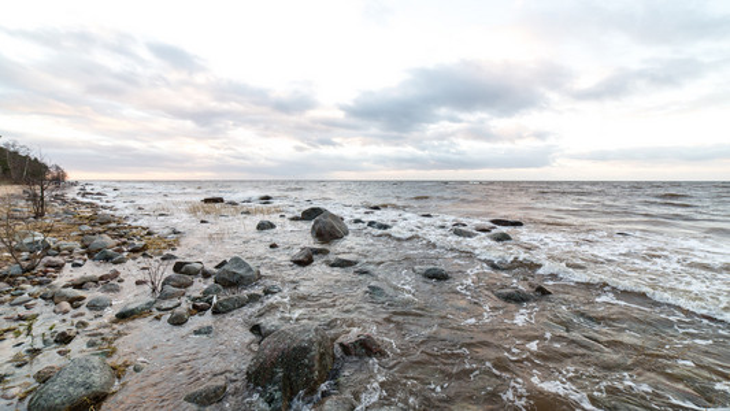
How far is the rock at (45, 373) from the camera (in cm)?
368.2
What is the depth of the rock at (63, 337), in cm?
447.7
